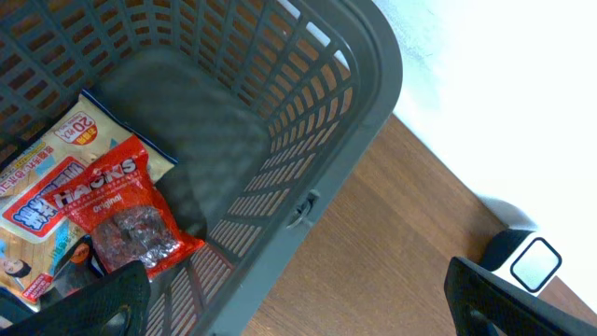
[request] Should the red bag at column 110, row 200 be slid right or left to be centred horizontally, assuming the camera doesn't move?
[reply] right
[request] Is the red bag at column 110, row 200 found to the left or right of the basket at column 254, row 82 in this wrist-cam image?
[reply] left
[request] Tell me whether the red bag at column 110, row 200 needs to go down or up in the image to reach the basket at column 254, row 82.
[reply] up
